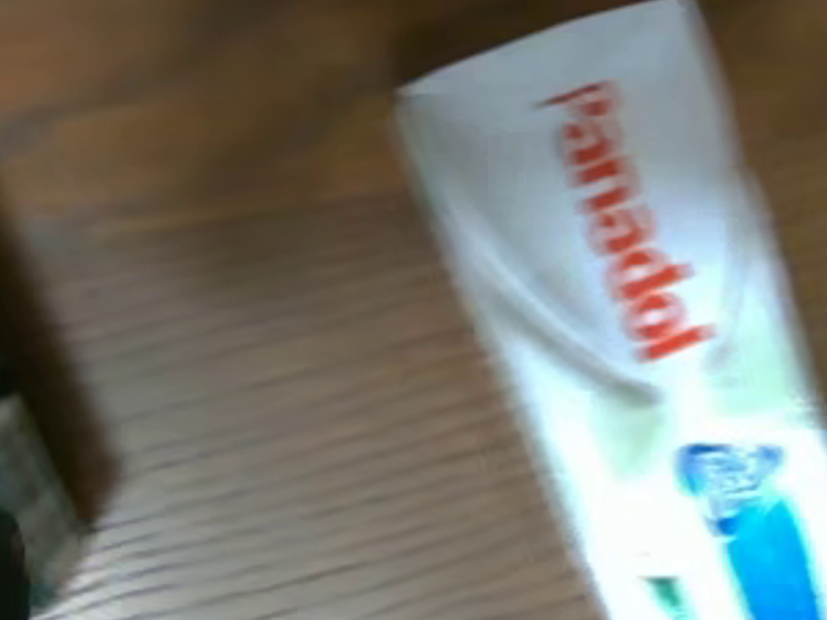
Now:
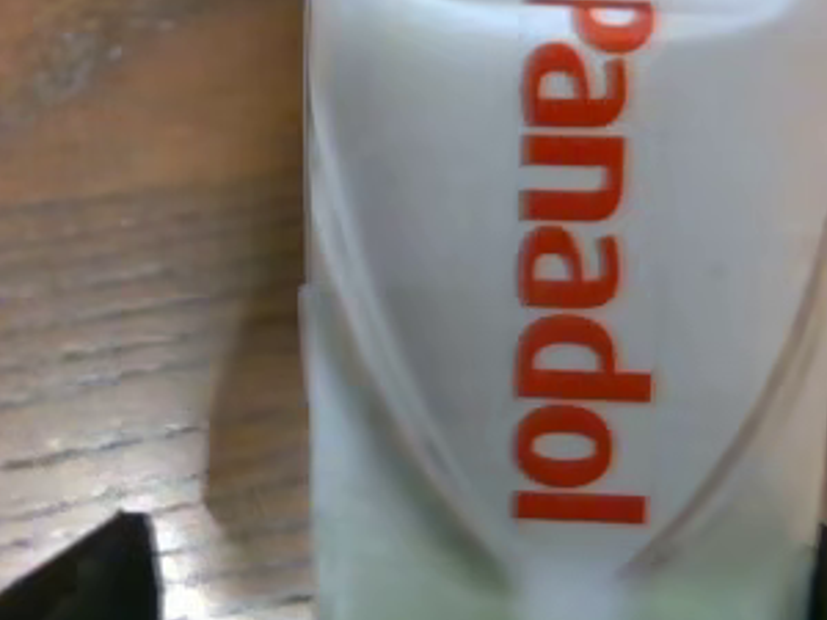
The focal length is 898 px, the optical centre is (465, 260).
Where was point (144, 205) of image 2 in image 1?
[340, 212]
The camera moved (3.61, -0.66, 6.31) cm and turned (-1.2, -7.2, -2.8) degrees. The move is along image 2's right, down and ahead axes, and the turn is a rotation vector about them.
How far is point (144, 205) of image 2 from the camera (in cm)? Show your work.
Match in image 1: (340, 212)
Lens distortion: small
Corrected for the turn = (340, 212) rotated by (1.2, 7.2, 2.8) degrees = (456, 190)
Disparity in x = 456 - 144 = 312 px
Pixels from centre = 456 - 465 = -9 px
Depth = (focal length · move right - pixels from centre · move ahead) / disparity = (898 · 3.61 - (-9) · 6.31) / 312 = (3241.78 - (-56.79)) / 312 = 3298.57 / 312 = 10.6 cm
